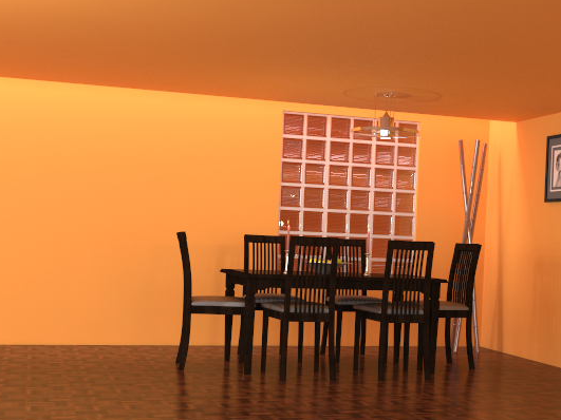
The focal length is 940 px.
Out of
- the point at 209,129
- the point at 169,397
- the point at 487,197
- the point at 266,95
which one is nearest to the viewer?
the point at 169,397

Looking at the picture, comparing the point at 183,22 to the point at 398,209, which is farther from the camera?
the point at 398,209

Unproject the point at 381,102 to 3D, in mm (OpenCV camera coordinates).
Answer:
(677, -714, 6239)

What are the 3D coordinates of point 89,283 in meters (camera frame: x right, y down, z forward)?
(-1.30, 0.50, 6.49)

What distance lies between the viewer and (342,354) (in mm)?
6440

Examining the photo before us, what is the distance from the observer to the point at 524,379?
18.0 feet

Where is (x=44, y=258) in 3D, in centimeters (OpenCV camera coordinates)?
(-158, 33, 642)

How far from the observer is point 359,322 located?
5646 millimetres

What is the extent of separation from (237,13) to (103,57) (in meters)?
1.40

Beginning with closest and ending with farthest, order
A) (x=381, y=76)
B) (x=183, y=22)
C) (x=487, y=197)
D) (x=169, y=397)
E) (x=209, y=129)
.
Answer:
(x=183, y=22) → (x=169, y=397) → (x=381, y=76) → (x=209, y=129) → (x=487, y=197)

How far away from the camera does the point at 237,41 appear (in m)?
4.52

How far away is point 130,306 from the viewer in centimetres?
655

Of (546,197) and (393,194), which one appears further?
(393,194)

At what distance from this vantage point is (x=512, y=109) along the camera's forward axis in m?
6.22

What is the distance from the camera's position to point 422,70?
16.4 ft

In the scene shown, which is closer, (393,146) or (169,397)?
(169,397)

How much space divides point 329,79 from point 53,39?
5.18 feet

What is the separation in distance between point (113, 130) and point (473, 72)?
269cm

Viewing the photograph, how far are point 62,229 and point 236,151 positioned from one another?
1317 mm

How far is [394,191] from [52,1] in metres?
3.70

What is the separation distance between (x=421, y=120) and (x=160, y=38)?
121 inches

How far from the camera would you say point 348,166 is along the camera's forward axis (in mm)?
6982

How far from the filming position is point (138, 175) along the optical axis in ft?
21.6
